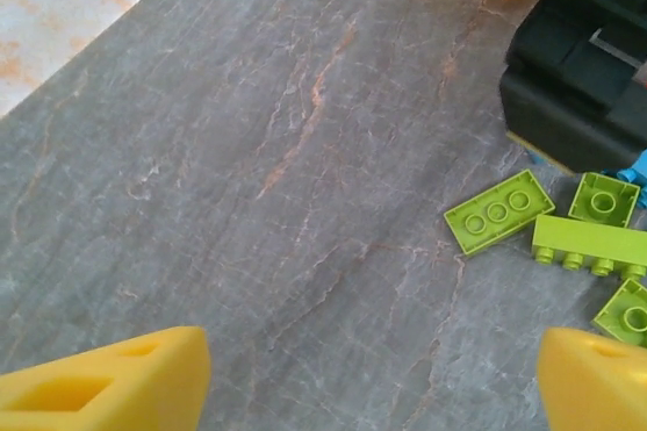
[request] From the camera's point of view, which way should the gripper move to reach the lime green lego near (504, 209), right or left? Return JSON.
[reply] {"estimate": "right"}
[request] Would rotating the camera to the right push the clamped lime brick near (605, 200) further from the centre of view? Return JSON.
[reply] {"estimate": "no"}
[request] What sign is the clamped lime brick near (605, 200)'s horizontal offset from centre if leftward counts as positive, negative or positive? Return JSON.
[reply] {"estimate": "negative"}
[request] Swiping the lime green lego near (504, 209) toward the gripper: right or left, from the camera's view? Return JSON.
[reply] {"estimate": "left"}
